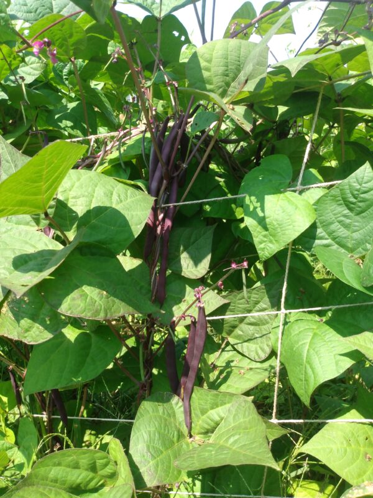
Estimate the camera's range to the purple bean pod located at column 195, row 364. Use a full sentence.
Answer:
From the viewpoint of this photo, the purple bean pod located at column 195, row 364 is 31.5 inches away.
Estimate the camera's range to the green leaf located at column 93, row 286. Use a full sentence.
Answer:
From the viewpoint of this photo, the green leaf located at column 93, row 286 is 29.6 inches away.
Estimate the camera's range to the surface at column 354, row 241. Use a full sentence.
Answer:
From the viewpoint of this photo, the surface at column 354, row 241 is 31.0 inches away.
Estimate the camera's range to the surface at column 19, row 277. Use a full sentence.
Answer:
From the viewpoint of this photo, the surface at column 19, row 277 is 28.3 inches away.
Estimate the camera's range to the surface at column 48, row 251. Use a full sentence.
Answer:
From the viewpoint of this photo, the surface at column 48, row 251 is 30.1 inches away.
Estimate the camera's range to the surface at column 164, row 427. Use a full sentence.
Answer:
From the viewpoint of this photo, the surface at column 164, row 427 is 31.0 inches away.
